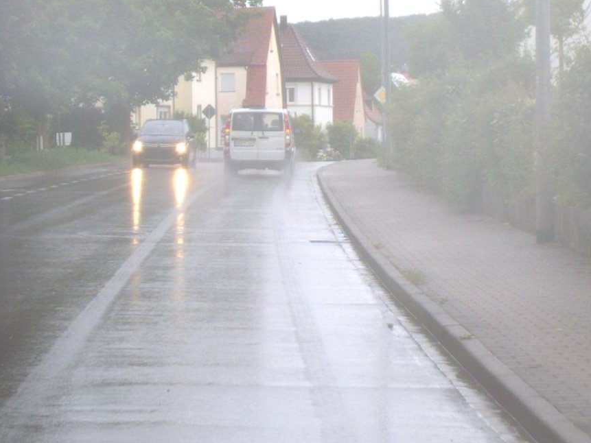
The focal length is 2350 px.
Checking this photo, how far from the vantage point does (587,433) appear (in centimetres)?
1078

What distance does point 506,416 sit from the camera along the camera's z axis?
487 inches

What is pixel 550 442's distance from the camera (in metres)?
11.4

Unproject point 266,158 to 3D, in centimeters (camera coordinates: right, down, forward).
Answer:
(-76, -168, 6237)

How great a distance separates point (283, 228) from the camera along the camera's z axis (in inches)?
2458

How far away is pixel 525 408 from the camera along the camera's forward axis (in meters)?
12.3

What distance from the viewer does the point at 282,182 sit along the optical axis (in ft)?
205

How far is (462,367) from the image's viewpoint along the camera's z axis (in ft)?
48.9

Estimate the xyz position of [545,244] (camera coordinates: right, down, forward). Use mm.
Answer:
(2733, 249, 25868)

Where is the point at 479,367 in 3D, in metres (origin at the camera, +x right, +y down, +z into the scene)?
(1.15, 0.91, 14.80)

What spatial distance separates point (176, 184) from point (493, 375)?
63.2 meters

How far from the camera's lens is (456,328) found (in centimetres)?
1651

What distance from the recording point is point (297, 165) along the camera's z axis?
62388mm
